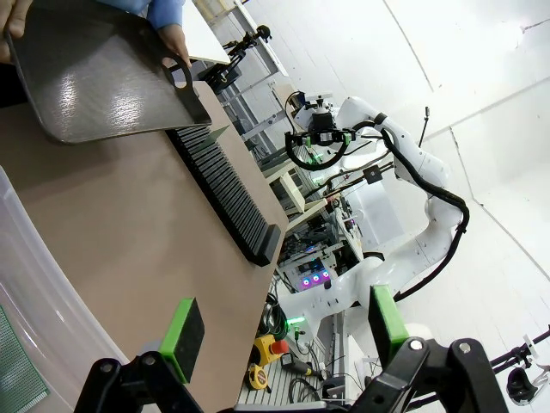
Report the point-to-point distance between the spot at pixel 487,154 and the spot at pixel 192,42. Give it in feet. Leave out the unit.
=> 15.3
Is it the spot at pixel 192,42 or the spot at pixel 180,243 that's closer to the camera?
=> spot at pixel 180,243
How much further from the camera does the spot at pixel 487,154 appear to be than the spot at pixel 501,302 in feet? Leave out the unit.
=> 4.7
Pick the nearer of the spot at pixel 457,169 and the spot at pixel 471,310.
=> spot at pixel 471,310
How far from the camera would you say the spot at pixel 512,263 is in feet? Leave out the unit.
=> 9.3
